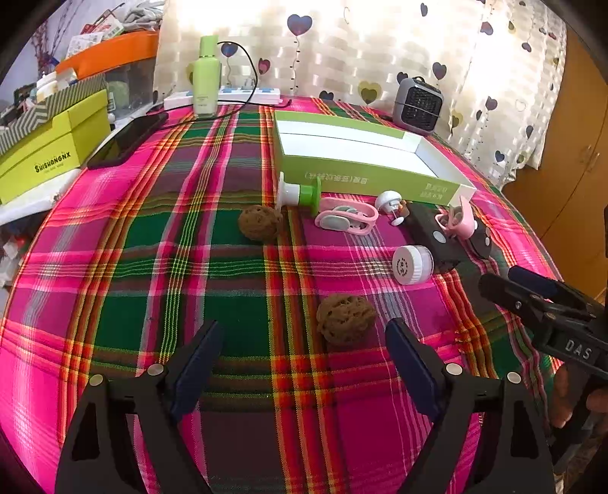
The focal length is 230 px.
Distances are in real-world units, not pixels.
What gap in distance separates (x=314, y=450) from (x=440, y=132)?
0.87 m

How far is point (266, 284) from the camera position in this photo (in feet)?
0.46

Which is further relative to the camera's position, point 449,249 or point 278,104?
point 278,104

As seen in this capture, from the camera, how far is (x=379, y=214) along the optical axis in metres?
0.20

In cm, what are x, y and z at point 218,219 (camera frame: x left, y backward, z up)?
(6.5, -17.0, 3.0)

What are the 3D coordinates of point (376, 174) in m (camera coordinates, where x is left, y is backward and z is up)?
(-0.068, -0.202, 0.078)

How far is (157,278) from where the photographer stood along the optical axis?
0.424ft

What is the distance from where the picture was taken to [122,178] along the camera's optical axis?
0.627 ft

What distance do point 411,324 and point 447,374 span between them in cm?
7.6

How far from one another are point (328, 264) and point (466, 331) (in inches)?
4.61

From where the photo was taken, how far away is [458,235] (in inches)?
7.07

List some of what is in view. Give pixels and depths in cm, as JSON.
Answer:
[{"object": "green-and-white spool", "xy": [300, 192], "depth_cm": 16.7}, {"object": "green bottle", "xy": [206, 75], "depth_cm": 26.7}, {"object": "brown walnut", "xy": [346, 319], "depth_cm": 10.6}, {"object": "plaid cloth", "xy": [152, 266], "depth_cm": 13.4}, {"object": "white power strip", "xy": [243, 95], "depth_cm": 37.8}]

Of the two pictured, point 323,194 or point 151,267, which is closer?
point 151,267

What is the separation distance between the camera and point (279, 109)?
0.39 metres

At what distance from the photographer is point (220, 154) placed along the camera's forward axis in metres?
0.24

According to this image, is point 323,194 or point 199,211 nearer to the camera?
point 199,211

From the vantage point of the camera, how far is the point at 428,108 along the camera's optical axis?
406 mm

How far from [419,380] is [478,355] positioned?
101mm
